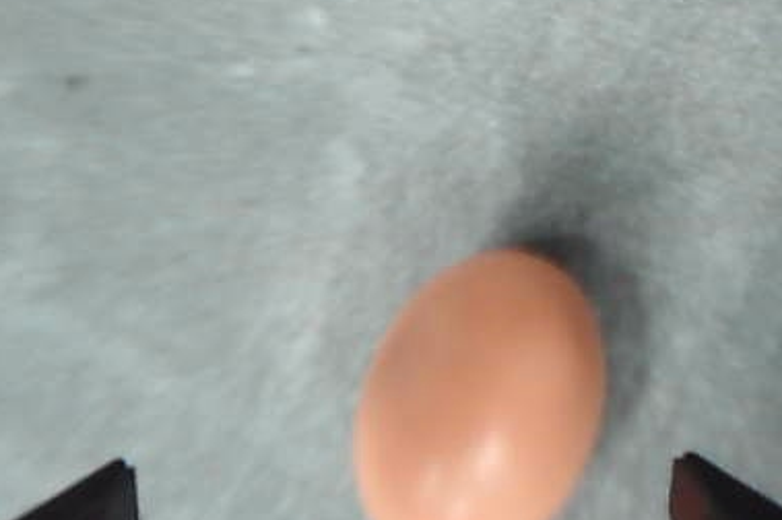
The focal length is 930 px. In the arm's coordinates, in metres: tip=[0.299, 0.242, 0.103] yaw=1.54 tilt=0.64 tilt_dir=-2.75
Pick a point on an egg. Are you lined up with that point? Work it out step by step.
Egg: pixel (483, 413)
Going straight down, the gripper lands at: (467, 481)
Offset right in the picture ≈ 0.003 m
Offset up in the picture ≈ 0.011 m
Picture right, in the arm's axes = (cos(yaw), sin(yaw)) = (cos(1.54), sin(1.54)) = (0.031, 1.000)
Picture up, in the arm's axes = (-sin(yaw), cos(yaw)) = (-1.000, 0.031)
Move = offset right × picture right + offset up × picture up = 0.003 × (0.031, 1.000) + 0.011 × (-1.000, 0.031) = (-0.011, 0.003) m
Goal = tip + move = (0.299, 0.242) + (-0.011, 0.003) = (0.288, 0.245) m
Length of the move = √((-0.011)² + 0.003²) = 0.011 m
Lined up (within 0.02 m)? 0.011 < 0.02, so yes
